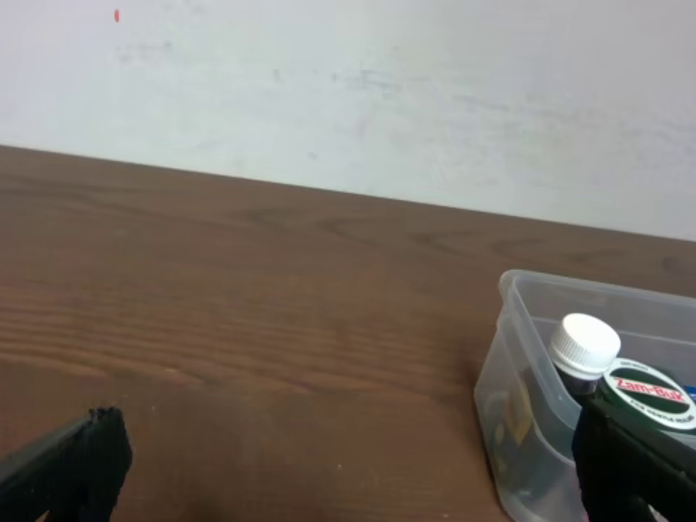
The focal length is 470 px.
measured depth of the spot at pixel (640, 168) (inches): 25
measured depth of the spot at pixel (139, 425) (inches): 11
measured depth of the spot at pixel (32, 118) (inches): 22
